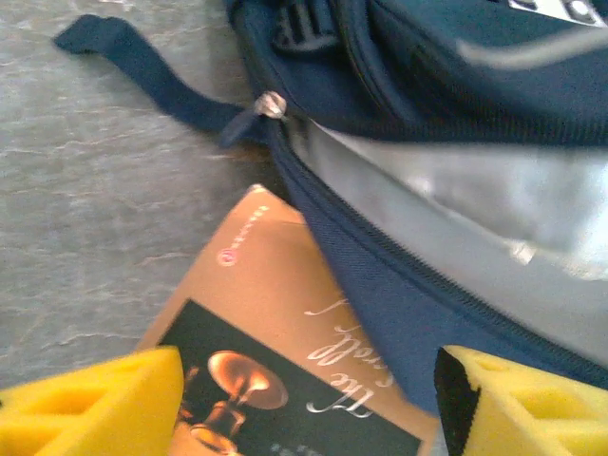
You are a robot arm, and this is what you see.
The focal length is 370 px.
How far is the dark strap at (134, 66) from where the fingertips are, in mm? Answer in JSON.
=> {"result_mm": 196}
Looking down from my wrist, is the book cover at (256, 313) off to my left? Answer in JSON.
=> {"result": true}
How much more must the gripper move forward for its fingers to be level with the book cover at (256, 313), in mm? Answer in JSON.
=> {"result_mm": 72}
